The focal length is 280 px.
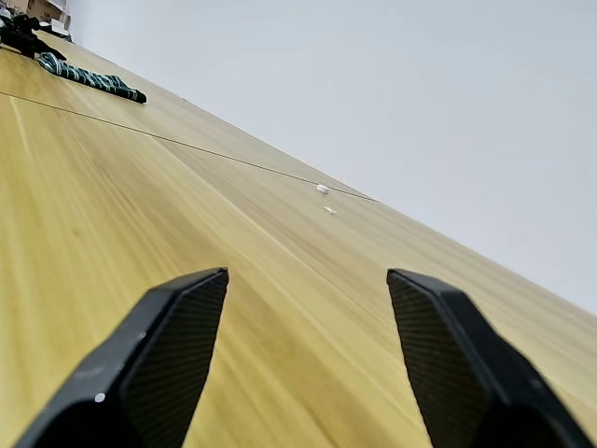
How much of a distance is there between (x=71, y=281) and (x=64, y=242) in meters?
0.037

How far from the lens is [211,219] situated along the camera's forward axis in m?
0.263

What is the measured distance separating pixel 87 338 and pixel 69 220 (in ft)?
0.339

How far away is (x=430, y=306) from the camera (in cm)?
7.0

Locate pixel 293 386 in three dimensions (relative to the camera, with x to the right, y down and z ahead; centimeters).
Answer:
(-0.5, 6.9, 13.5)

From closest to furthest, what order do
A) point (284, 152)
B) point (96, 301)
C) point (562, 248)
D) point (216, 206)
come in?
1. point (96, 301)
2. point (216, 206)
3. point (562, 248)
4. point (284, 152)

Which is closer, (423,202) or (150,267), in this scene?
(150,267)

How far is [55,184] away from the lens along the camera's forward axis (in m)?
0.213

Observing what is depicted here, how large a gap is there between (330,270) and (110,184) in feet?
0.689

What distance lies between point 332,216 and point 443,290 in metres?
0.373

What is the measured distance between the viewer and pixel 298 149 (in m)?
0.769

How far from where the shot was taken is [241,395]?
0.397 feet

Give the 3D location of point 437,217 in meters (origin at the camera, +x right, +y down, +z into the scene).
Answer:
(0.298, -0.055, 0.629)

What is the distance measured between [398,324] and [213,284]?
0.061 metres

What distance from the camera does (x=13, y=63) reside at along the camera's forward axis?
46.6 centimetres

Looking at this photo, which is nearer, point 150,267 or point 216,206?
point 150,267

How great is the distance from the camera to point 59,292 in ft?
0.438

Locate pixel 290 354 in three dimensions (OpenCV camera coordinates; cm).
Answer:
(-0.7, 6.0, 15.3)

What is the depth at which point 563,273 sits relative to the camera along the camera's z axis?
20.40 inches

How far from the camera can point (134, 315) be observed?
64 millimetres

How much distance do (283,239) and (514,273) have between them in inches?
20.20

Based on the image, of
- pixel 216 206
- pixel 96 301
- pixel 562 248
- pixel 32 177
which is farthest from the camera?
pixel 562 248
